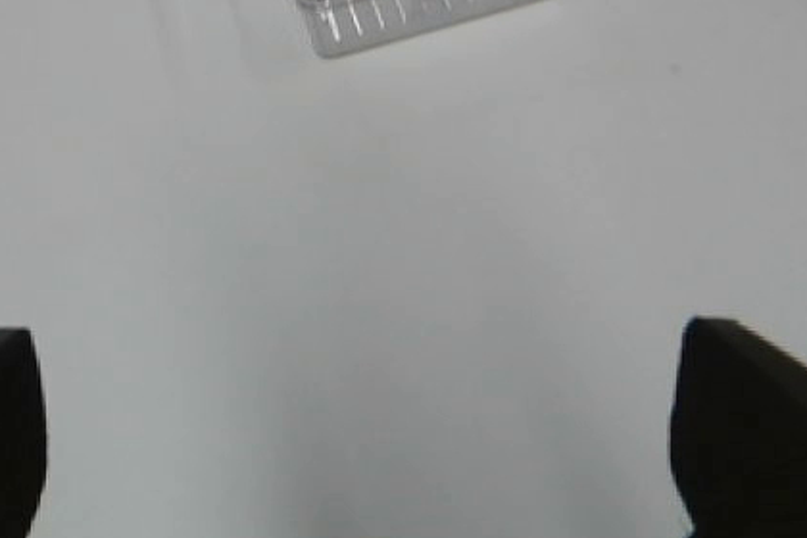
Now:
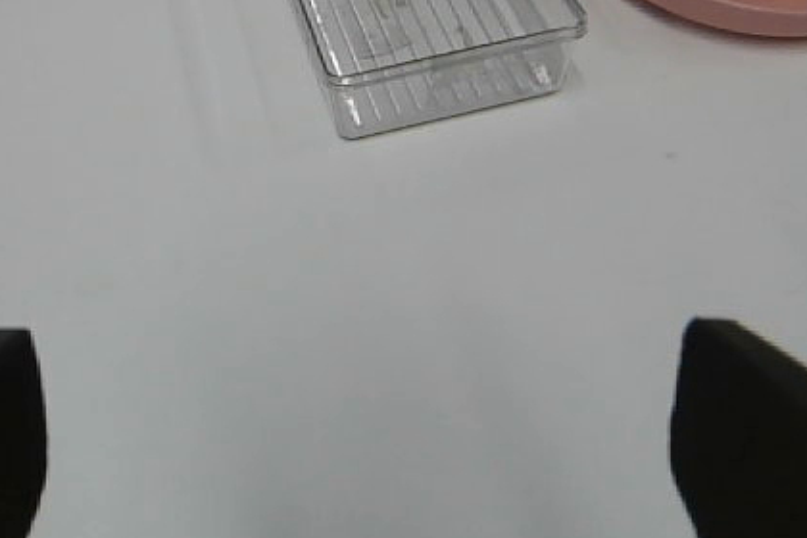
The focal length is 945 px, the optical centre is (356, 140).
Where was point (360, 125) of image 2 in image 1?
[339, 41]
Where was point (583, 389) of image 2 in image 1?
[577, 339]
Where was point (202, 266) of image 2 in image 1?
[175, 209]
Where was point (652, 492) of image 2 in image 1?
[645, 450]
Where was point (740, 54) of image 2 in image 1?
out of view
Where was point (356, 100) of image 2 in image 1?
[336, 17]
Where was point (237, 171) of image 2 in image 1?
[208, 97]
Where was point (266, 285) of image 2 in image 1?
[244, 230]
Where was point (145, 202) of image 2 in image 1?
[109, 136]
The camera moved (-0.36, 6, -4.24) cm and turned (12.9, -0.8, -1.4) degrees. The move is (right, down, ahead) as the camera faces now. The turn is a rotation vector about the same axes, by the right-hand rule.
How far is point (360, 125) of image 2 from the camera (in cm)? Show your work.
Match in image 1: (339, 41)
Lens distortion: small
Without the rotation = (339, 41) rotated by (-12.9, 0.8, 1.4) degrees = (352, 254)
Shift in y = 254 − 125 = 129 px
Pixels from centre = 254 − 140 = 114 px
Depth = (focal length × move down − pixels from centre × move ahead) / shift = (945 × 6 − 114 × (-4.24)) / 129 = (5670 − (-483.36)) / 129 = 6153.36 / 129 = 47.7 cm
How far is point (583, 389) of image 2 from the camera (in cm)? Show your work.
Match in image 1: (577, 339)
Lens distortion: small
Without the rotation = (577, 339) rotated by (-12.9, 0.8, 1.4) degrees = (601, 584)
Shift in y = 584 − 389 = 195 px
Pixels from centre = 584 − 140 = 444 px
Depth = (focal length × move down − pixels from centre × move ahead) / shift = (945 × 6 − 444 × (-4.24)) / 195 = (5670 − (-1882.56)) / 195 = 7552.56 / 195 = 38.7 cm
